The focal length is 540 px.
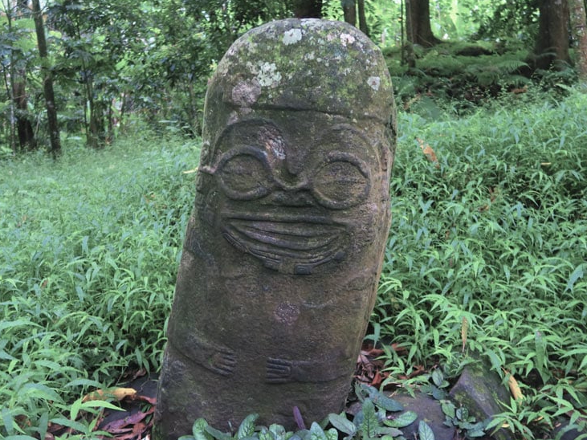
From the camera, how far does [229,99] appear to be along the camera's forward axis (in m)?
1.93

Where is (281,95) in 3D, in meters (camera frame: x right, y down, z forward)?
(-0.04, -0.43, 1.87)

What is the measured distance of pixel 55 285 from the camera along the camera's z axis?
3145 mm

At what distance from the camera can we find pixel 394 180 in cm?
405

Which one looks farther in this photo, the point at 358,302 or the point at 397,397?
the point at 397,397

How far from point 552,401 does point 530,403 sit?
102 millimetres

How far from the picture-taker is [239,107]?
6.30 ft

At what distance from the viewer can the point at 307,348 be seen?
83.0 inches

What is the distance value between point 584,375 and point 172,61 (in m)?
6.33

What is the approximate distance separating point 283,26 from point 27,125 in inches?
361

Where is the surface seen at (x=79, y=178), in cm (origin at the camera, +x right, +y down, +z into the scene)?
(-225, -43, 564)

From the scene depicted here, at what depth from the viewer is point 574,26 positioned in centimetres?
530

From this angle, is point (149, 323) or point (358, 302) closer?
point (358, 302)

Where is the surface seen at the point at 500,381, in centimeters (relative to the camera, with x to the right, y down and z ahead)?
(99, 77, 256)

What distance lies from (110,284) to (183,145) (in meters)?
2.94

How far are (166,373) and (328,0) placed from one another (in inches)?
250

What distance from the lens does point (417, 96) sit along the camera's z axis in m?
6.52

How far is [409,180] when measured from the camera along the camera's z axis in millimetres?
4004

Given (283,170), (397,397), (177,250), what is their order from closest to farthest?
(283,170)
(397,397)
(177,250)

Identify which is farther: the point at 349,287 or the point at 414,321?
the point at 414,321

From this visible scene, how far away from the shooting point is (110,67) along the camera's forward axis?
7732 millimetres

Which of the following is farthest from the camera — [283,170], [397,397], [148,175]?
[148,175]

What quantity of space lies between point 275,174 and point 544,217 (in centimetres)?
232
